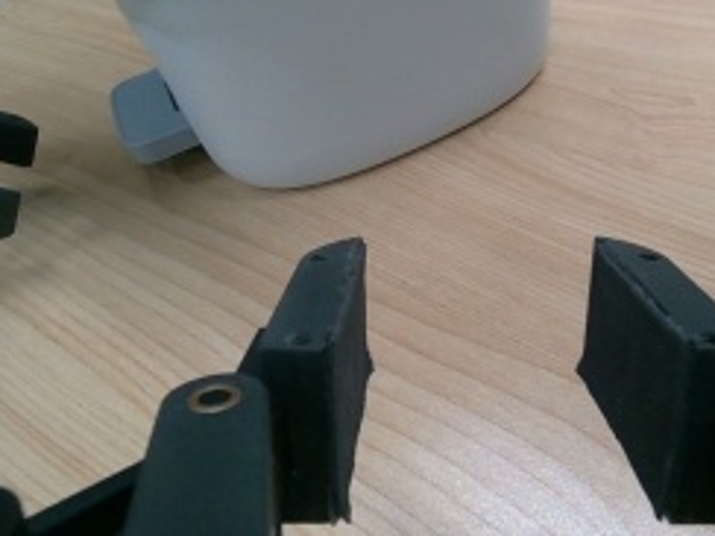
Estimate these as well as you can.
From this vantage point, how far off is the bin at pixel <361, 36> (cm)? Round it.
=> 24 cm.
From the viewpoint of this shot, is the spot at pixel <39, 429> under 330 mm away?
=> Yes.
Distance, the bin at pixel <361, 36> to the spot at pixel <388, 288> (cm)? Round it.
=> 9 cm.
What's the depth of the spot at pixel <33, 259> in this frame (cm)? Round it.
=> 30 cm.
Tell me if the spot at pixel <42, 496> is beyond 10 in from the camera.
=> No.
